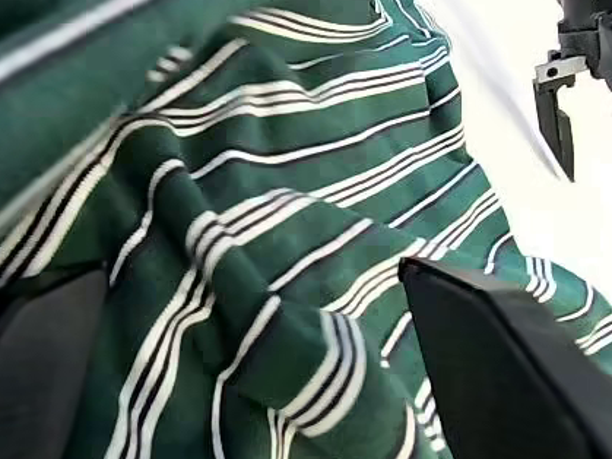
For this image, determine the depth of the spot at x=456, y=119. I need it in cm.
22.9cm
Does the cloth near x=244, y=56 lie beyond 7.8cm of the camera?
yes
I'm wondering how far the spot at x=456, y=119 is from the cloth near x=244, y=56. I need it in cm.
13.0cm
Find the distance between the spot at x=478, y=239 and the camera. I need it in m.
0.205m
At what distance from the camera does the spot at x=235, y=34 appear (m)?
0.138m
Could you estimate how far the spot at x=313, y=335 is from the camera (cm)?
10.2cm
